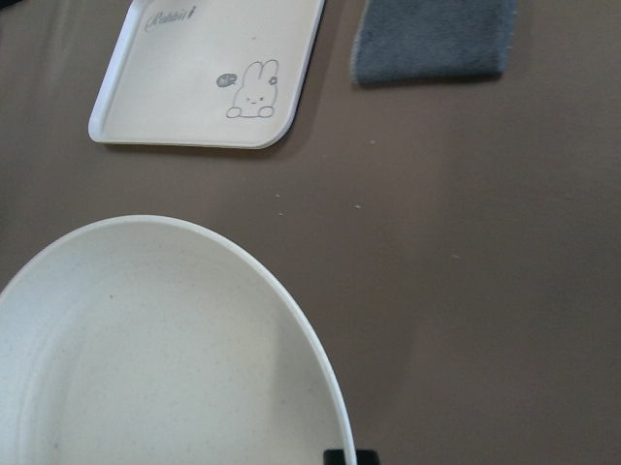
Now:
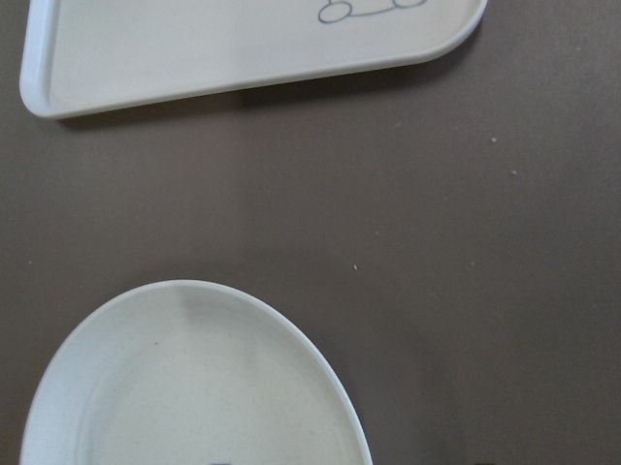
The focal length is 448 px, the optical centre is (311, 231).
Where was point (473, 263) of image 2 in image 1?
[271, 239]
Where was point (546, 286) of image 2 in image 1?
[298, 258]
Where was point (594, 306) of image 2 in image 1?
[315, 273]
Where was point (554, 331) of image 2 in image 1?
[294, 283]
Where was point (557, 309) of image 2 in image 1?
[299, 271]
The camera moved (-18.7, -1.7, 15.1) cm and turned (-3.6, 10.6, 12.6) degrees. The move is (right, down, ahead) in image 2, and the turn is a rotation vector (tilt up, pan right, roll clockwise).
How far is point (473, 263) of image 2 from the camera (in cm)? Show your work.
Match in image 1: (271, 239)
Lens distortion: small
Without the rotation = (271, 239) rotated by (3.6, -10.6, -12.6) degrees = (185, 229)
Disparity in x = 185 - 473 = -288 px
Pixels from centre = 185 - 311 = -126 px
Depth = (focal length * move right - pixels from centre * move ahead) / disparity = (448 * (-18.7) - (-126) * 15.1) / (-288) = (-8377.6 - (-1902.6)) / (-288) = -6475 / (-288) = 22.5 cm
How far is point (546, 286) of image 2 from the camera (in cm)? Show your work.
Match in image 1: (298, 258)
Lens distortion: small
Without the rotation = (298, 258) rotated by (3.6, -10.6, -12.6) degrees = (218, 242)
Disparity in x = 218 - 546 = -328 px
Pixels from centre = 218 - 311 = -93 px
Depth = (focal length * move right - pixels from centre * move ahead) / disparity = (448 * (-18.7) - (-93) * 15.1) / (-328) = (-8377.6 - (-1404.3)) / (-328) = -6973.3 / (-328) = 21.3 cm
